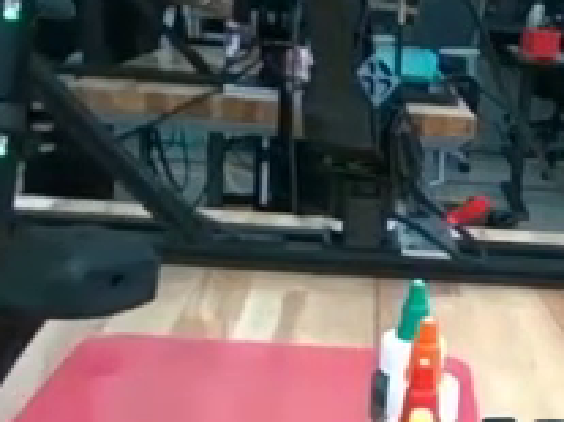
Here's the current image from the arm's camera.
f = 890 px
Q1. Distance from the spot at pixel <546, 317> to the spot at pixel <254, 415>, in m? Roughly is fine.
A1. 0.33

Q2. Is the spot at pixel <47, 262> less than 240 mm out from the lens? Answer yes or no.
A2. No

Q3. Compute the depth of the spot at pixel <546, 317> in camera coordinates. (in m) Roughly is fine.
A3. 0.69

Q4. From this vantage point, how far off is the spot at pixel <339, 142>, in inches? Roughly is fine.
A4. 28

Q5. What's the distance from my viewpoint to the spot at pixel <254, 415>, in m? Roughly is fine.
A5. 0.45

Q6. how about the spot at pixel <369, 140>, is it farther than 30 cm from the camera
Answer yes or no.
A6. Yes

